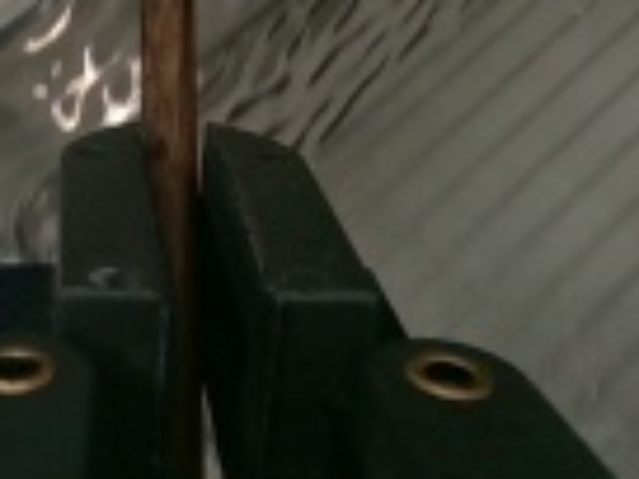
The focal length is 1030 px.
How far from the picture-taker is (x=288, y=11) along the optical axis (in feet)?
0.626

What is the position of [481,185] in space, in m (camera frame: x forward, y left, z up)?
(0.255, -0.036, 0.013)

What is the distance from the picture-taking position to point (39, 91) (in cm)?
19.4

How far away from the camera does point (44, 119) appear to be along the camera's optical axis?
0.204 metres

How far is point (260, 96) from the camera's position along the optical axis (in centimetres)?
20.9

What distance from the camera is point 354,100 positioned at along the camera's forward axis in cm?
25.4

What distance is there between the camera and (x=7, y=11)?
0.871 ft

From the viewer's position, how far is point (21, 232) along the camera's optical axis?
23.2 centimetres

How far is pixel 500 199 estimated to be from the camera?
10.00 inches

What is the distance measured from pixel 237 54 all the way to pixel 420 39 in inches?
3.33

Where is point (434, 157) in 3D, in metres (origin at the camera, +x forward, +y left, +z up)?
(0.257, -0.026, 0.020)

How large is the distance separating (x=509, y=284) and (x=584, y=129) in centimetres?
4.5

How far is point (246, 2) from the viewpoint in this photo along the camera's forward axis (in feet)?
0.791

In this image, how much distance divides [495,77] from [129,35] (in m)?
0.102

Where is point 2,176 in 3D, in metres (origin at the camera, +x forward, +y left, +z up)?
(0.207, 0.066, 0.013)
